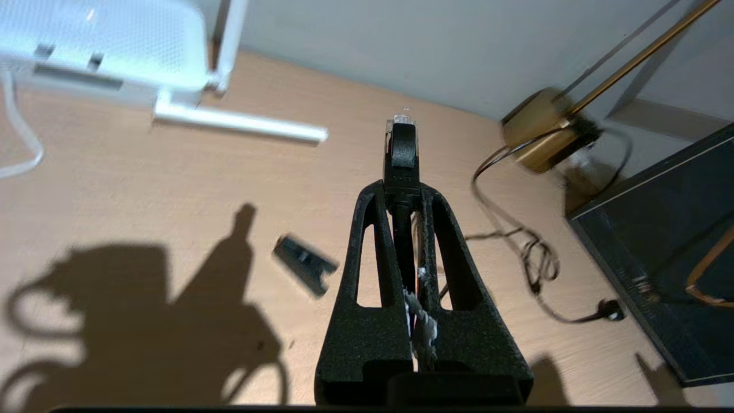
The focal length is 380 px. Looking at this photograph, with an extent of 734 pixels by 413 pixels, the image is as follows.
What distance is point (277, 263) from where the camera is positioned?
34.0cm

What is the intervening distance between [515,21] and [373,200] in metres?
0.51

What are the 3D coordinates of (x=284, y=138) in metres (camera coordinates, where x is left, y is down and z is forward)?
(0.094, -0.077, 0.424)

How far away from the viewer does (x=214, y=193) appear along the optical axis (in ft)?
1.14

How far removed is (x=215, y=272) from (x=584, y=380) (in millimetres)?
460

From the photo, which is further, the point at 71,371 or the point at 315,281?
the point at 315,281

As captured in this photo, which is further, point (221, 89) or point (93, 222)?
point (221, 89)

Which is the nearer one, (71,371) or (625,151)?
(71,371)

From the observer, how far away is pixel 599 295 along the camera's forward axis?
0.58 meters

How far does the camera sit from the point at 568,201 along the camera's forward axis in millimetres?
684

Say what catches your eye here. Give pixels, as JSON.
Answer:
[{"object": "black ethernet cable", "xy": [401, 154]}]

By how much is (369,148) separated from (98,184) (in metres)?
0.29

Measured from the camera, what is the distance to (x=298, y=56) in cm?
48.3

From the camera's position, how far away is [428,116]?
60.7 cm

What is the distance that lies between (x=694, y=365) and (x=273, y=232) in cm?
63.5

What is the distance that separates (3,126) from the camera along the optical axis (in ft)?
0.95

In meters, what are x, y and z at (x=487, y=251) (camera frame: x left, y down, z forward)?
(-0.165, 0.062, 0.506)

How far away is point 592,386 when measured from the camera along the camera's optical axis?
46.3 centimetres
